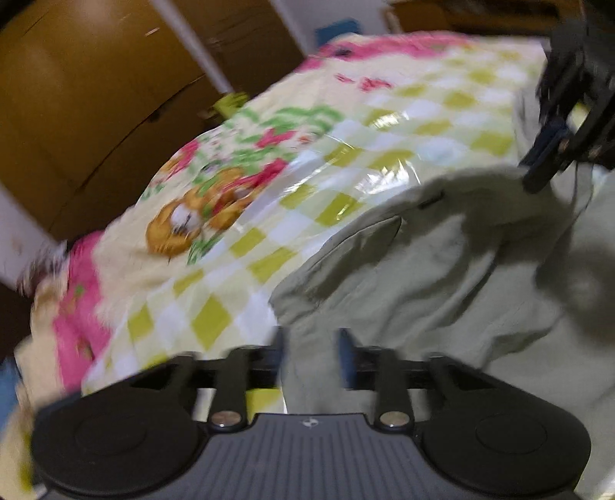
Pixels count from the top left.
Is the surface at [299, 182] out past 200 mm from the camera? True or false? True.
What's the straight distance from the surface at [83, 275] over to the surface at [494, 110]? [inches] 45.0 in.
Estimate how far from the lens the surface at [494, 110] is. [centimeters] 36.1 cm.
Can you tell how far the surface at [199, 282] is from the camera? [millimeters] 394 mm.
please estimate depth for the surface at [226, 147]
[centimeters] 76.9 cm.
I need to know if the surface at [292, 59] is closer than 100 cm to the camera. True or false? False.
